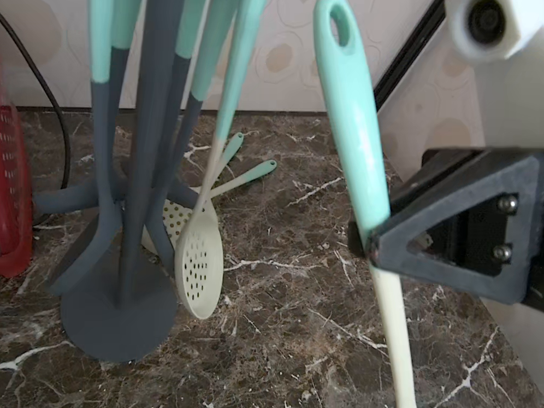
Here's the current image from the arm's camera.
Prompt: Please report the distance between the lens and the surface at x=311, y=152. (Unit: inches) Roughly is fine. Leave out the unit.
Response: 32

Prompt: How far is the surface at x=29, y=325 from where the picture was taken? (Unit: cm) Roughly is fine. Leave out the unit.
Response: 40

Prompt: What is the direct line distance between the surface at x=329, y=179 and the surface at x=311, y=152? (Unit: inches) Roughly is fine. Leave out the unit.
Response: 3

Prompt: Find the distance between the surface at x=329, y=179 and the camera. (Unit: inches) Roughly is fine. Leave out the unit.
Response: 31

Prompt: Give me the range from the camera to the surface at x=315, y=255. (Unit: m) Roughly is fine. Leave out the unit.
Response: 0.63

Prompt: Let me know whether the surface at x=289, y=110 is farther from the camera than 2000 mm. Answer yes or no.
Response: No

